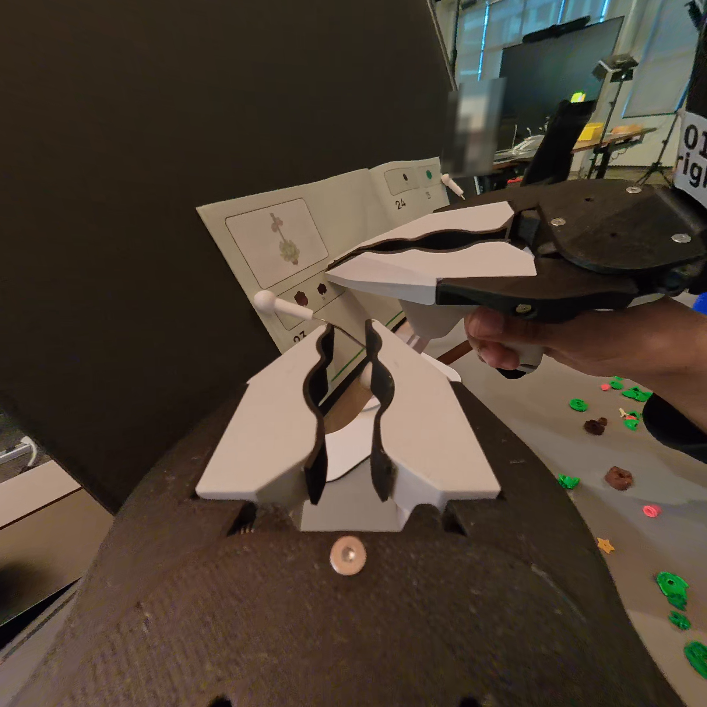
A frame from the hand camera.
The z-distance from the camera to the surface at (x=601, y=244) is 12.2 centimeters.
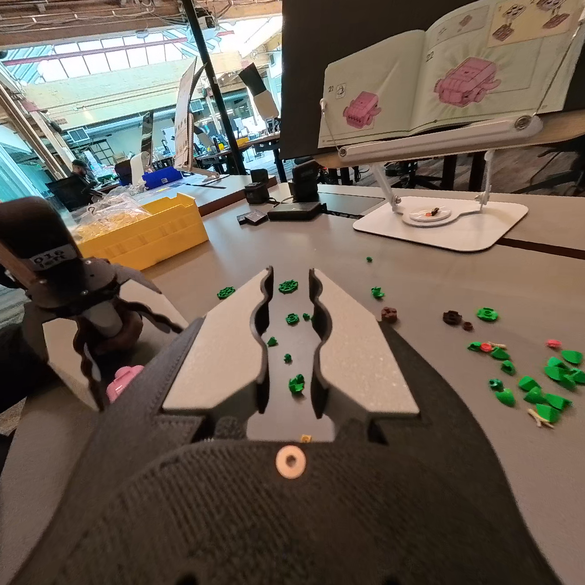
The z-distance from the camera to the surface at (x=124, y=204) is 65.6 centimeters.
